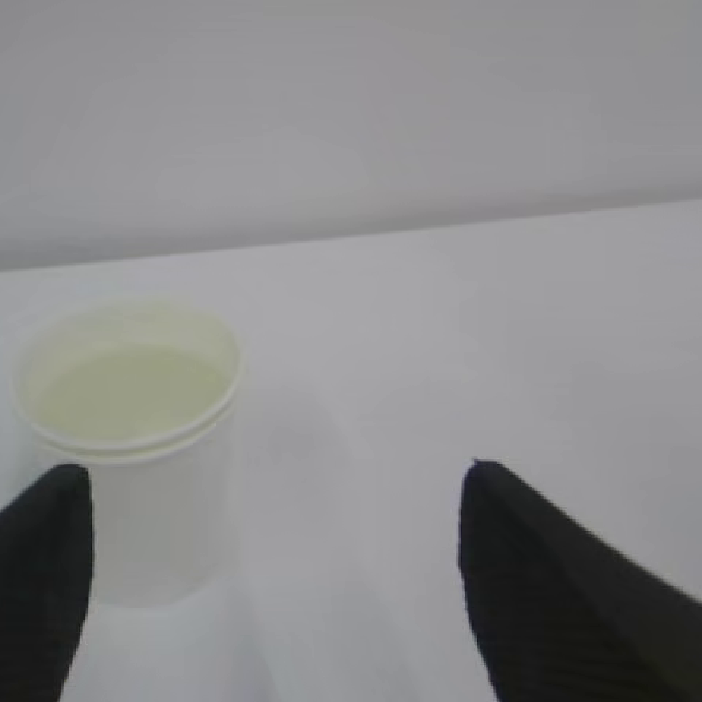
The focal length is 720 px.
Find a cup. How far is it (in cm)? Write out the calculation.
Position in the image: (125, 388)
Opposite edges: (127, 302), (127, 606)
Size in pixels = 606 - 302 = 304 px
Physical size ≈ 10.4 cm
Depth = focal length · physical size / size in pixels = 720 · 10.4 / 304 = 24.6 cm
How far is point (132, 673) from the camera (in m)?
0.23
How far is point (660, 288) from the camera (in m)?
0.42
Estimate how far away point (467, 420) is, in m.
0.32
